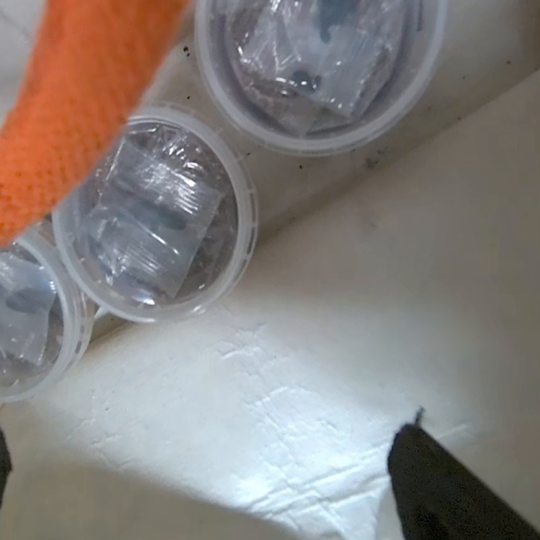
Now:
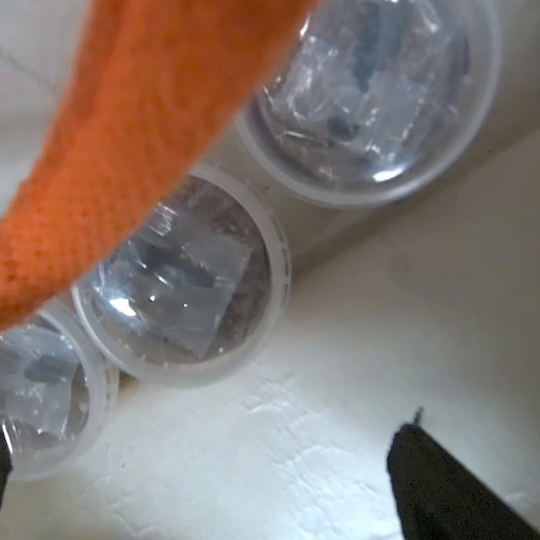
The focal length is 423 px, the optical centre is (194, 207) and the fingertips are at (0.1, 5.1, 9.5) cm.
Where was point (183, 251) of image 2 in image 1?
[158, 196]
